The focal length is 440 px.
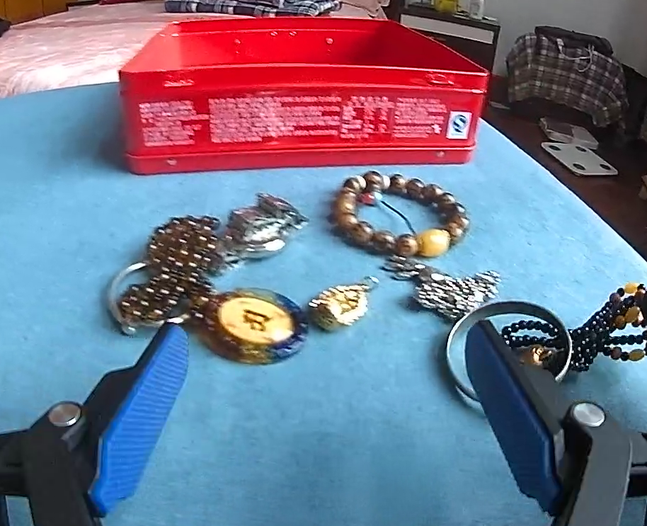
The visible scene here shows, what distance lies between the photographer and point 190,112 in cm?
23.9

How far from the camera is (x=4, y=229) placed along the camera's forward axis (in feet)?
0.67

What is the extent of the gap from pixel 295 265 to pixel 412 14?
2.00 meters

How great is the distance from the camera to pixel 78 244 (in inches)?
7.86

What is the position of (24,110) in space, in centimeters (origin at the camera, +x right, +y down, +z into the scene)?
(-32.3, -15.4, 36.5)

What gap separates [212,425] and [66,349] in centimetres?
6.9

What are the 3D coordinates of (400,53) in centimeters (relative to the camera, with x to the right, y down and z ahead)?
(7.8, -21.1, 40.1)

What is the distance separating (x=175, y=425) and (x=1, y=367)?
80 millimetres

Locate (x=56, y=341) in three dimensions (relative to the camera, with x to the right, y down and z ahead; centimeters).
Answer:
(-10.7, 3.4, 15.0)

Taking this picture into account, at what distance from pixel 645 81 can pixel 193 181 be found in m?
2.35

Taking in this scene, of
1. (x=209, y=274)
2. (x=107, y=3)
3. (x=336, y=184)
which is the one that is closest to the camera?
(x=209, y=274)

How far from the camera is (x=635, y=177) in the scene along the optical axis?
1568 mm

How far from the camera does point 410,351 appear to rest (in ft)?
0.53

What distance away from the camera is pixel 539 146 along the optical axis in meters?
1.70

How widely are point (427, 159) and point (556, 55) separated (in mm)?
1981

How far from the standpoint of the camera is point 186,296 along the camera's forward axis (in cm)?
16.7

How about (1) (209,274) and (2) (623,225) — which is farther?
(2) (623,225)

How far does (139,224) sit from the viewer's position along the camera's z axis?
0.22 meters

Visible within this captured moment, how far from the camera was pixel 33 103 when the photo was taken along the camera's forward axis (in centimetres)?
38.3

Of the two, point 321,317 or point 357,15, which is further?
point 357,15

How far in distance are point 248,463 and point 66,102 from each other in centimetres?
42.5

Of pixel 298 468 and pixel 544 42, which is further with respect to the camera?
pixel 544 42

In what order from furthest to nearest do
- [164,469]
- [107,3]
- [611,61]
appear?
[107,3] → [611,61] → [164,469]
